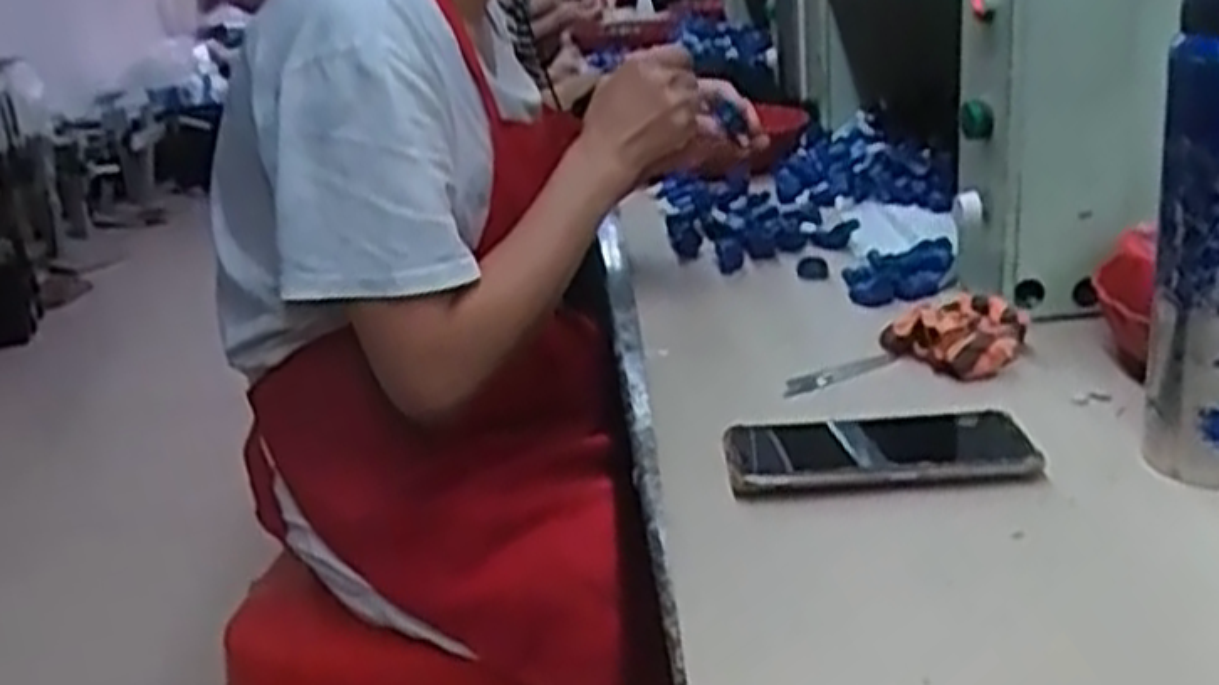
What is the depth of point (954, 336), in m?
0.83
